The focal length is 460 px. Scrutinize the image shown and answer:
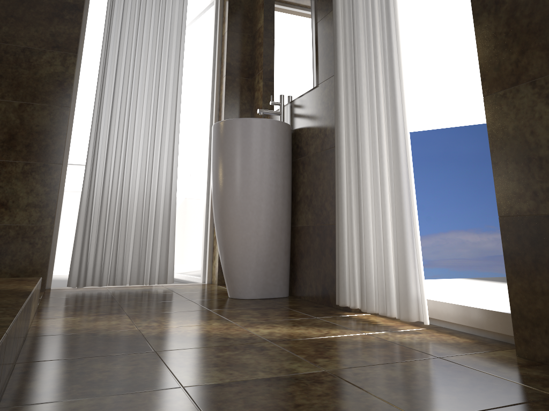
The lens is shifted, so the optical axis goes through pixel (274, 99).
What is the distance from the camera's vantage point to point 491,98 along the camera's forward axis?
1.39 metres

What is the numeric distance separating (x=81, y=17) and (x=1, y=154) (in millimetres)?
990

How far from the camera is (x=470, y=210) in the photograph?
48.5 ft

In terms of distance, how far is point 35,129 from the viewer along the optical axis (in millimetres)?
2784

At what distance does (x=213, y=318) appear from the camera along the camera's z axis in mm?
1762

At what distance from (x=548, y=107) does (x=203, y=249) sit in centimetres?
251

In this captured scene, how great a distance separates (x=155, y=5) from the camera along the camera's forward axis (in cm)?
328

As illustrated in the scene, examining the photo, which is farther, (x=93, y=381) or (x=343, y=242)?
(x=343, y=242)

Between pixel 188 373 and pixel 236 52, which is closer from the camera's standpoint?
pixel 188 373

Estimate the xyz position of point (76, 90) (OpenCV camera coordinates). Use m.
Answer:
(-1.31, -0.06, 3.07)

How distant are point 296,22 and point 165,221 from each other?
147cm

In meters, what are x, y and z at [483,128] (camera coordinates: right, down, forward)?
(6.84, 0.95, 15.17)

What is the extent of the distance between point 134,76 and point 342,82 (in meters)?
1.55

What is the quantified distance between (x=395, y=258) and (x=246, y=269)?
3.01 ft

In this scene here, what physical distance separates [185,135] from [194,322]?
7.48 ft

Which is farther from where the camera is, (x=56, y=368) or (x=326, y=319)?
(x=326, y=319)

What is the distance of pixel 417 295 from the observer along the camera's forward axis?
157 cm

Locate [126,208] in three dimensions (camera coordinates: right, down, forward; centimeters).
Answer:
(-90, 67, 282)

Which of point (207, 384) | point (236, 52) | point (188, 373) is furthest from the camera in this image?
point (236, 52)

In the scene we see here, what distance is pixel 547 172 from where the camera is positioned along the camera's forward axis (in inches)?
47.2

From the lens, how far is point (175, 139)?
309 cm

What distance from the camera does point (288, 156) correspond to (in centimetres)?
251

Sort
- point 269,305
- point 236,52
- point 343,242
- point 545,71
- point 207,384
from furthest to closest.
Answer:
1. point 236,52
2. point 269,305
3. point 343,242
4. point 545,71
5. point 207,384
